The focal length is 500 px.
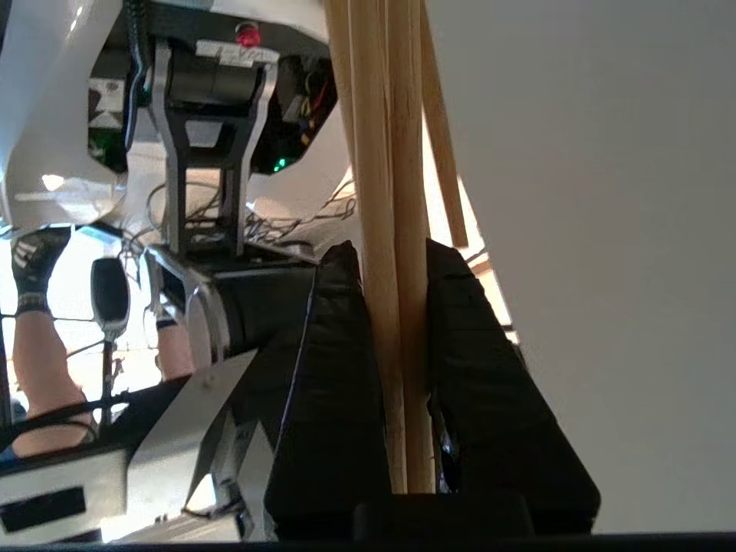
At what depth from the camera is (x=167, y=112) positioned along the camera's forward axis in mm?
649

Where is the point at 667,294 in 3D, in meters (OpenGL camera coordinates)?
(0.103, -0.007, -0.174)

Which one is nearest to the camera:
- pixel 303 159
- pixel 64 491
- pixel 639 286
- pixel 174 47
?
pixel 639 286

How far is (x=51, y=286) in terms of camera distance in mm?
1279

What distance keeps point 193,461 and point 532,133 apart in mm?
318

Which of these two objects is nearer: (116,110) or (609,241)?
(609,241)

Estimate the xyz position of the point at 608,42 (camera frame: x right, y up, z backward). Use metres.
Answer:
(0.088, 0.086, -0.186)

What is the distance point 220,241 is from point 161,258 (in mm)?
128

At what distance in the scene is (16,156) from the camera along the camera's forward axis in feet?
2.01

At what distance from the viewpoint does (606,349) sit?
7.40 inches

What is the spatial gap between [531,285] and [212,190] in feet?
2.18

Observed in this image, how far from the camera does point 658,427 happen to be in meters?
0.18

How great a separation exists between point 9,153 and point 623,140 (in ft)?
2.30

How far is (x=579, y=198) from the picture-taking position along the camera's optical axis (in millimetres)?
193

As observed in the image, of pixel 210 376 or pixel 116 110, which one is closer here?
pixel 210 376

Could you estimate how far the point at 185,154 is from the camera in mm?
694

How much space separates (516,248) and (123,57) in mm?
571

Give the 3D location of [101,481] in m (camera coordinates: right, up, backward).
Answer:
(-0.184, -0.142, -0.329)

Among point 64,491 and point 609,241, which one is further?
point 64,491

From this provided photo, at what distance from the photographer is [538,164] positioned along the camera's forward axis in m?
0.20

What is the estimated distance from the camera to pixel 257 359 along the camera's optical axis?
40.8cm

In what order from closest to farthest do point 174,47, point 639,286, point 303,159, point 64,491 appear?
point 639,286, point 64,491, point 174,47, point 303,159

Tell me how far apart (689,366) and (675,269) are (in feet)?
0.11
